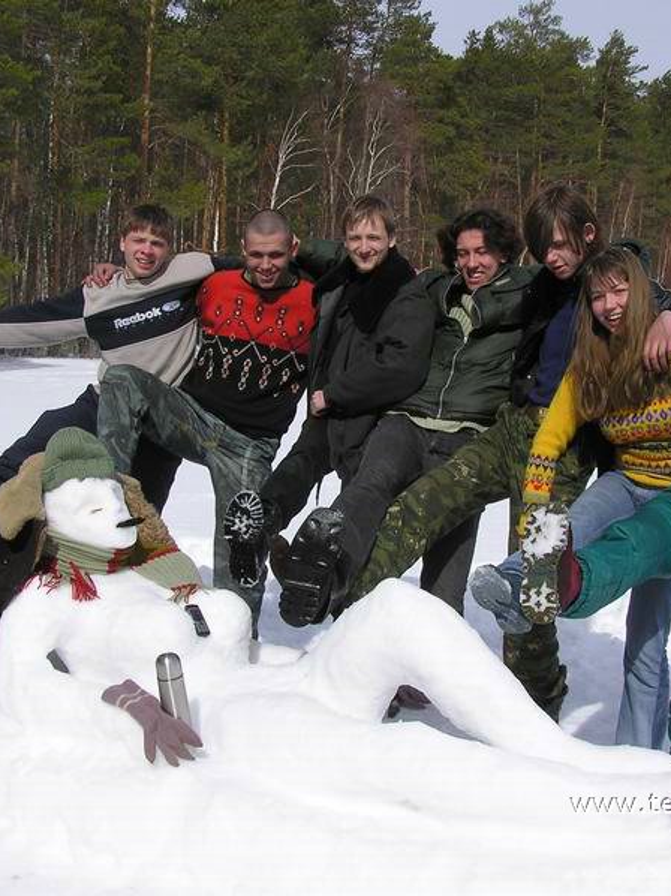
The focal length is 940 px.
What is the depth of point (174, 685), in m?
2.518
